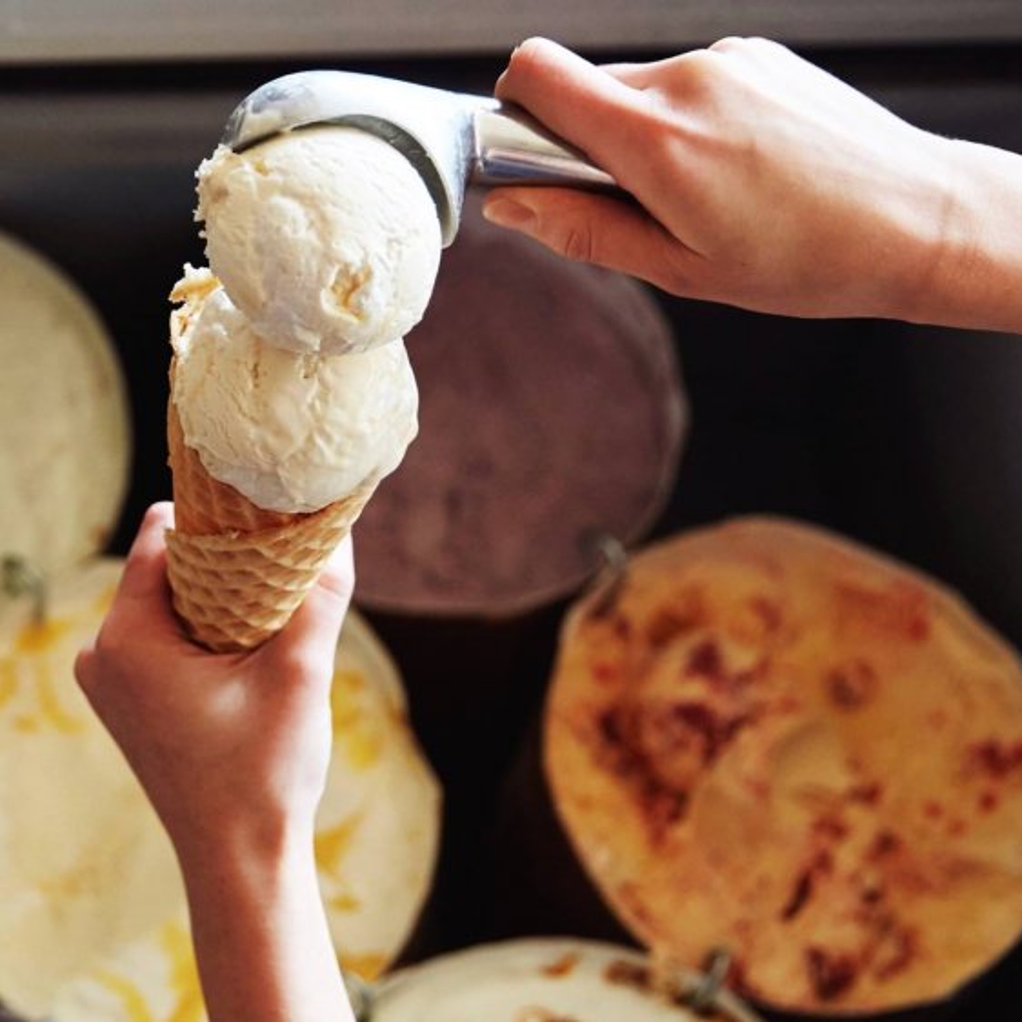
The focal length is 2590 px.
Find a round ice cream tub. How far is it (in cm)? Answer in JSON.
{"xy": [802, 770], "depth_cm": 110.6}
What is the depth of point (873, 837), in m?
1.090
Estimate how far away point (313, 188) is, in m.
0.664
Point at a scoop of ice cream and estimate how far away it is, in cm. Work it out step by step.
Location: (284, 406)
Edges: (173, 350), (399, 462)
Span in pixels = sqrt((399 - 173)^2 + (462 - 350)^2) = 252 px
True span ≈ 6.8 cm
Depth = focal length * true span / span in pixels = 2590 * 6.8 / 252 = 69.9 cm
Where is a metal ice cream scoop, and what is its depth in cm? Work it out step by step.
Location: (420, 133)
Edges: (242, 100), (617, 184)
Span in pixels = sqrt((617 - 242)^2 + (184 - 100)^2) = 384 px
True span ≈ 10.5 cm
Depth = focal length * true span / span in pixels = 2590 * 10.5 / 384 = 70.8 cm
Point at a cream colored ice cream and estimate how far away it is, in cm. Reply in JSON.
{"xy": [95, 837], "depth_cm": 104.7}
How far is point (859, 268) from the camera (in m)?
0.781
